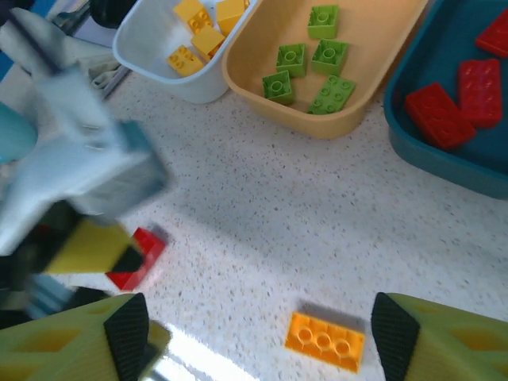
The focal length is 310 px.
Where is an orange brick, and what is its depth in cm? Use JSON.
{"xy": [325, 342], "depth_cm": 26.2}
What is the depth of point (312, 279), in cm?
30.0
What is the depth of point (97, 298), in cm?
13.3
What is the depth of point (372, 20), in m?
0.365
